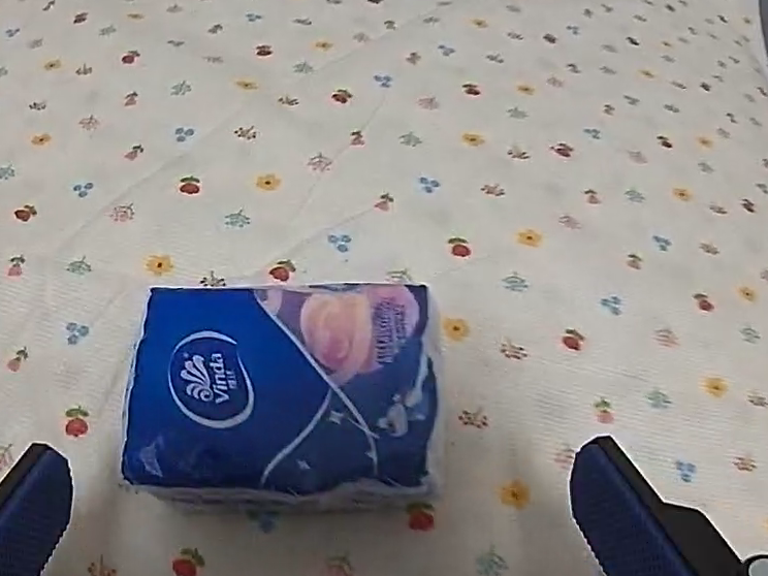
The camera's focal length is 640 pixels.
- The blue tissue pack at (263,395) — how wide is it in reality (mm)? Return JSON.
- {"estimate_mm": 70}
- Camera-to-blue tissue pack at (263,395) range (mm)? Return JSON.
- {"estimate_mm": 142}
